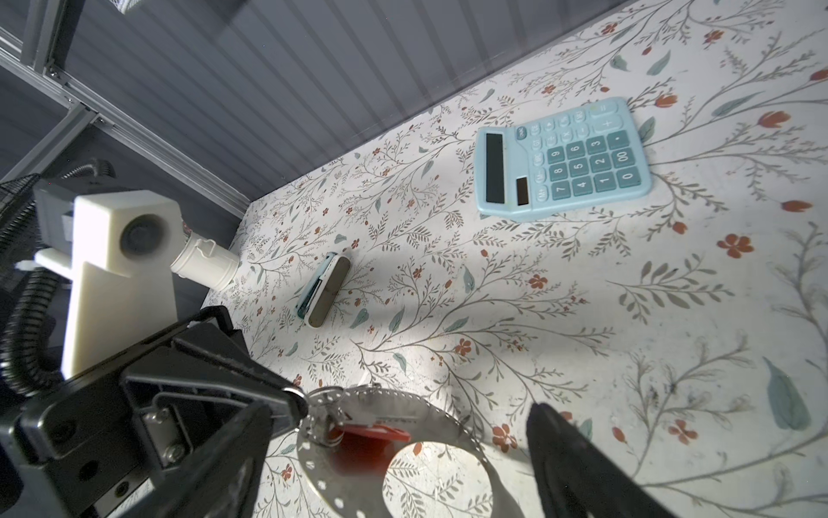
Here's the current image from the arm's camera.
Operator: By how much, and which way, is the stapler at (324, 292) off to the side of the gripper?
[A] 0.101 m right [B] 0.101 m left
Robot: [B]
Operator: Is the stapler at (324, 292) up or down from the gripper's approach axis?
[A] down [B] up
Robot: [A]
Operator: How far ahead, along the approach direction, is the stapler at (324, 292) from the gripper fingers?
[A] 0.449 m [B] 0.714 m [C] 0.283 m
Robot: [C]
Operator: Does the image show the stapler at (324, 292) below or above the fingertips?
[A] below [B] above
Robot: [B]
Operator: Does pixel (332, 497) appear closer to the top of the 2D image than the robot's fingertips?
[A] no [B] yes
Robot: [A]
